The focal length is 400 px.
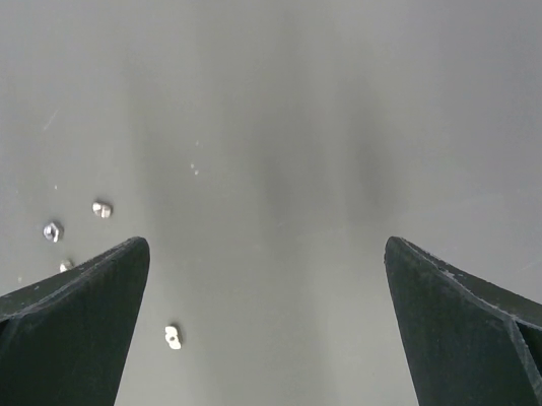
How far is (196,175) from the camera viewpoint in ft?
0.853

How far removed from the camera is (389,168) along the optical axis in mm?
230

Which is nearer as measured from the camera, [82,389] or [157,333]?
[82,389]

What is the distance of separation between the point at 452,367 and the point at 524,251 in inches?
6.13

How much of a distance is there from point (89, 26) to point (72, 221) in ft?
0.448

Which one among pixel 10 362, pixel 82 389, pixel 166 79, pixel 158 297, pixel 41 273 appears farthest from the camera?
pixel 41 273

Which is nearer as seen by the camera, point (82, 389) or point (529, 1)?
point (82, 389)

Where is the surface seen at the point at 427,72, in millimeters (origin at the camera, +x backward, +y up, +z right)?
(-218, 73, 88)

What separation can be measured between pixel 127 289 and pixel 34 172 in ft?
0.705

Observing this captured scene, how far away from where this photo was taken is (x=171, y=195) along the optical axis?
26.6cm

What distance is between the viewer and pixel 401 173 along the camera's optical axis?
22.8 centimetres

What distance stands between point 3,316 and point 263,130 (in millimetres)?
187

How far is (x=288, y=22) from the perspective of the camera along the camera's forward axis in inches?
9.21

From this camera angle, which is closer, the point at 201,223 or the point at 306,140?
the point at 306,140

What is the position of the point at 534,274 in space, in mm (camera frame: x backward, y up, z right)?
(-217, -40, 146)

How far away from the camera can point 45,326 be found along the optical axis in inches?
3.24

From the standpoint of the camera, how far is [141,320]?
28.3 cm

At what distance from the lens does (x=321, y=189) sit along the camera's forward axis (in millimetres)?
241

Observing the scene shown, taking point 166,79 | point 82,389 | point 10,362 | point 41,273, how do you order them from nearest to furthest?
point 10,362
point 82,389
point 166,79
point 41,273

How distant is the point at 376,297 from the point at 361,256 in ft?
0.088

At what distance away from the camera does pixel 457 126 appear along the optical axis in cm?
21.8

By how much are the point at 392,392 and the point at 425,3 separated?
9.02 inches

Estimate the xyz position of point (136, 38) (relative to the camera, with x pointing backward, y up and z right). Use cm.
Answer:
(-25.9, 10.9, -8.9)
